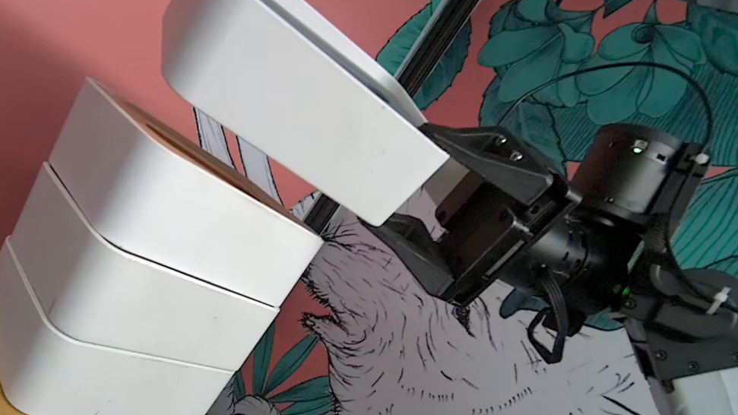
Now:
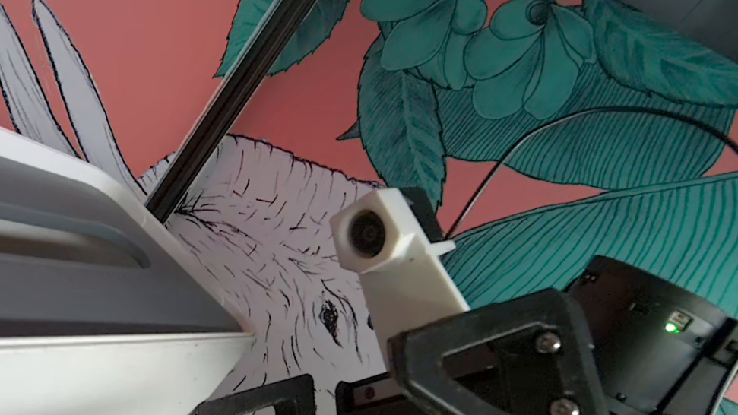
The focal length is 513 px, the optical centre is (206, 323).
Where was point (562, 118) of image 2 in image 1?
[678, 112]
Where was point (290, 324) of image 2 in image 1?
[424, 322]
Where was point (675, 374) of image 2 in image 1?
moved
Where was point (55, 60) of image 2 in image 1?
hidden
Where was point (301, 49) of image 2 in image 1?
[427, 99]
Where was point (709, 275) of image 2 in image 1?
out of view
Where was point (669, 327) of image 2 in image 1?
moved
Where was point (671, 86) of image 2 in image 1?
out of view
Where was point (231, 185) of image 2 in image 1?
hidden
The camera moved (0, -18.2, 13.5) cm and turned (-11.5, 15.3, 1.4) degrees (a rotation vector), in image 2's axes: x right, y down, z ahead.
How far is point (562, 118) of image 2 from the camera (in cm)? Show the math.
Same point in image 1: (678, 112)
Lens distortion: small, but non-square pixels can throw off triangulation
Depth ≈ 58.4 cm
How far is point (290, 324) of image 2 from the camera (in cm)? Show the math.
Same point in image 1: (424, 322)
Lens distortion: small
Corrected for the turn = (424, 322) rotated by (11.5, -15.3, -1.4) degrees = (277, 217)
Disparity in y = 217 - 324 = -107 px
Pixels from centre = 217 - 323 = -106 px
Depth = (focal length × move down - pixels from centre × move ahead) / disparity = (513 × (-18.2) - (-106) × 13.5) / (-107) = (-9336.6 - (-1431)) / (-107) = -7905.6 / (-107) = 73.9 cm
